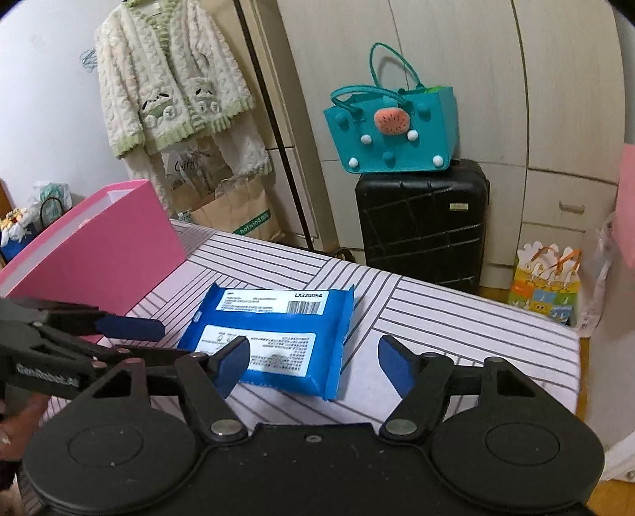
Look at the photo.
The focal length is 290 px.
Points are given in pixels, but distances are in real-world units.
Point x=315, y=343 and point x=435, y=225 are sixty-three centimetres apart.
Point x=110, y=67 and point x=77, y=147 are sixty-six centimetres apart.
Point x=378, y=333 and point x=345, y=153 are sixty-five centimetres apart.
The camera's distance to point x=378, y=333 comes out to twenty centimetres.
